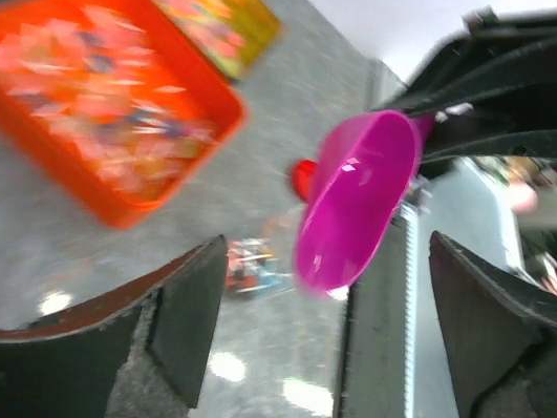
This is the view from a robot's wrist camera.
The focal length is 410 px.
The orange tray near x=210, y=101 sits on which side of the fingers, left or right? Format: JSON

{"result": "left"}

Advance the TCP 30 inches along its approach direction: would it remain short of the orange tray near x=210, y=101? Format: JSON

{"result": false}

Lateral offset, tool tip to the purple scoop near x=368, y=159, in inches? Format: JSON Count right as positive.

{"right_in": 1.0}

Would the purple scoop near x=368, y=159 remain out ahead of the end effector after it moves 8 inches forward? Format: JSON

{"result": false}

